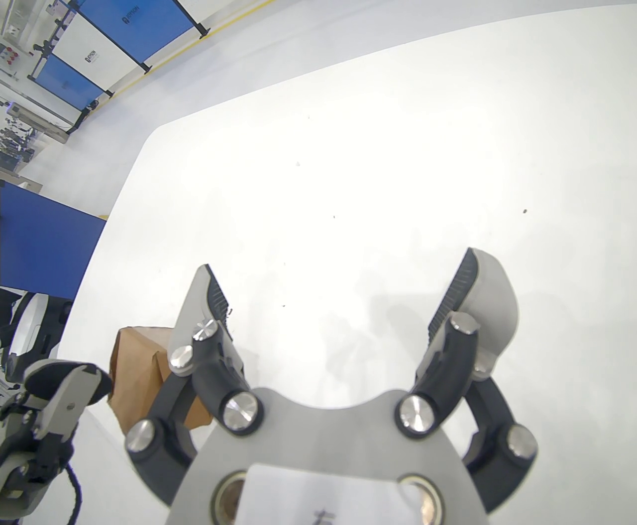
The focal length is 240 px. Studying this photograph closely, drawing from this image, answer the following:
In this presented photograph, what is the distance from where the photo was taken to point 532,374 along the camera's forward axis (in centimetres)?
15.6

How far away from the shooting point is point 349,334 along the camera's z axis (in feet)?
0.71

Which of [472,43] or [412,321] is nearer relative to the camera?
[412,321]

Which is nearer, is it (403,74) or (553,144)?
(553,144)

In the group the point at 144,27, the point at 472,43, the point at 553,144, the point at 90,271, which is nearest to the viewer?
the point at 553,144

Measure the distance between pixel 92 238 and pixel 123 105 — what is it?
11.380 feet

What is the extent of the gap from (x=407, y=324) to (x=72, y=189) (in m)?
4.39

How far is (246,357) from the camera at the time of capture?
0.25 m

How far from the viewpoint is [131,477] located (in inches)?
10.48

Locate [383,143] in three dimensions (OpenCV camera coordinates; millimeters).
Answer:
(64, -124, 268)

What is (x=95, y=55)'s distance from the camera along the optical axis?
293.0 cm

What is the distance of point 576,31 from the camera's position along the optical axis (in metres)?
0.21

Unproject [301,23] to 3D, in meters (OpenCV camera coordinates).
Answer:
(-0.204, -1.839, 1.813)

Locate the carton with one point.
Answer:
(137, 363)

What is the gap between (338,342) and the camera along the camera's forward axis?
0.716ft

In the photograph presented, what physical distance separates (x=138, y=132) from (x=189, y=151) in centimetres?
295.8

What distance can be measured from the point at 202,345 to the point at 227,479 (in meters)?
0.04

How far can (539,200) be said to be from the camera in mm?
187
